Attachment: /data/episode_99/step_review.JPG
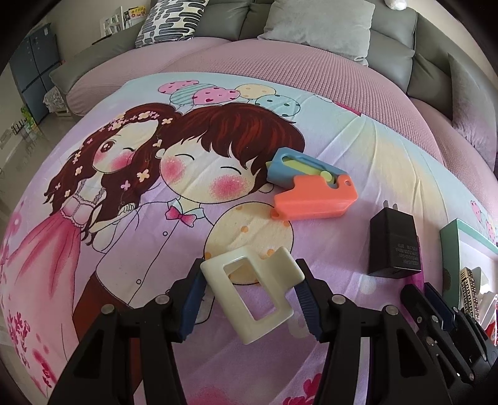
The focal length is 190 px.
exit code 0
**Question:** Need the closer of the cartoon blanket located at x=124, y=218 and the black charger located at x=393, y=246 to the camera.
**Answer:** The black charger

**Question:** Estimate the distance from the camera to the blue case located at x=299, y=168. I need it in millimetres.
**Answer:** 143 millimeters

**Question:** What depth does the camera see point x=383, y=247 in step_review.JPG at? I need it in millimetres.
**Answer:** 113 millimeters

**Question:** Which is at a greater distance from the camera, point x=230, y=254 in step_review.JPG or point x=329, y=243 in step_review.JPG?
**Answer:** Point x=329, y=243 in step_review.JPG

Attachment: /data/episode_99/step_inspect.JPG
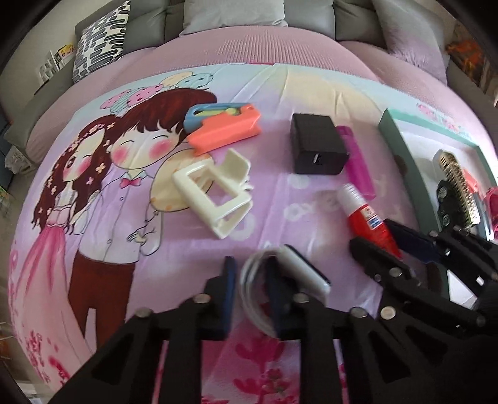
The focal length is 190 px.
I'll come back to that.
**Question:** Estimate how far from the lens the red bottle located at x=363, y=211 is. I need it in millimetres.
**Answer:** 120 millimeters

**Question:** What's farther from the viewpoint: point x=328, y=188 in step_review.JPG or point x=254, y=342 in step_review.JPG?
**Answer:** Point x=328, y=188 in step_review.JPG

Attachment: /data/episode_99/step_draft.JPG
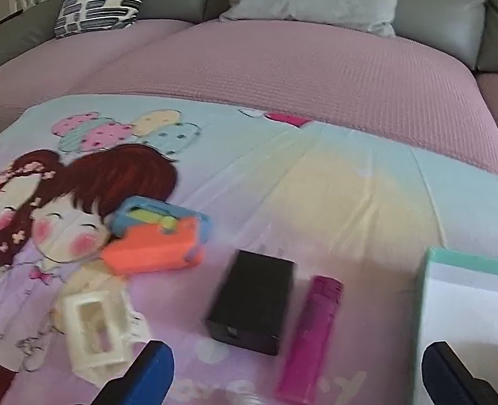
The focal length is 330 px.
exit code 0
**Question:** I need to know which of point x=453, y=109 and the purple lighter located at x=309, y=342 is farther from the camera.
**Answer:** Point x=453, y=109

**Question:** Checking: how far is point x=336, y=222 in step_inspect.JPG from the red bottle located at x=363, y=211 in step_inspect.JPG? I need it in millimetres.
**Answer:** 22 millimeters

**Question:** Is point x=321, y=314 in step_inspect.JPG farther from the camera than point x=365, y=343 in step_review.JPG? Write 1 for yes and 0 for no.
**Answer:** 0

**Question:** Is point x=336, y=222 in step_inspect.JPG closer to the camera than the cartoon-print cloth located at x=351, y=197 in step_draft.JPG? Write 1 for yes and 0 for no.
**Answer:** 1

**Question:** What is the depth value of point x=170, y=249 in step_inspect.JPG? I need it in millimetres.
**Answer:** 130 millimeters

